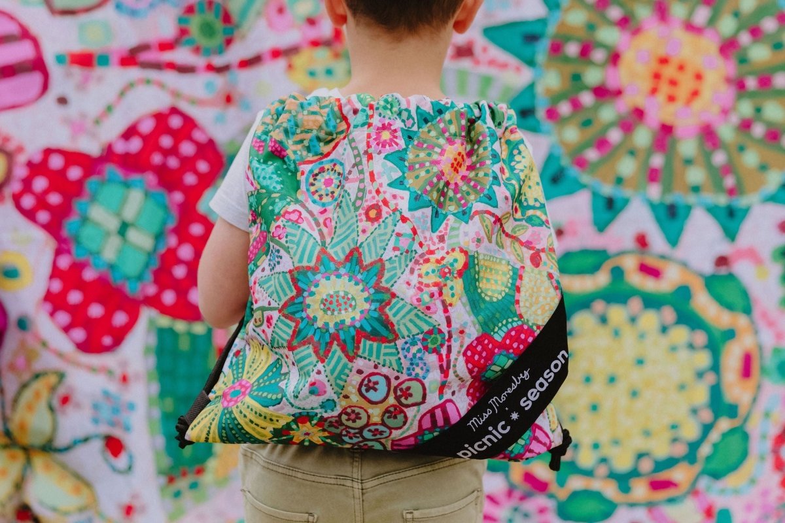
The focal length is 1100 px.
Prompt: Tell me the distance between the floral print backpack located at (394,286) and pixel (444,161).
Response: 15.1 cm

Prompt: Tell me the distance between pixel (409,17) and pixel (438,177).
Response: 19.6 cm

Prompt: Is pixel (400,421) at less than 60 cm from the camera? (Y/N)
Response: N

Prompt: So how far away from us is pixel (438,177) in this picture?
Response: 118.5 cm

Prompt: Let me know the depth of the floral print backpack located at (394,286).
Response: 115.2 cm

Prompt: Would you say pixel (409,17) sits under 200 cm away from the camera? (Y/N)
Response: Y

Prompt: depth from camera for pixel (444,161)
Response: 119.2 cm

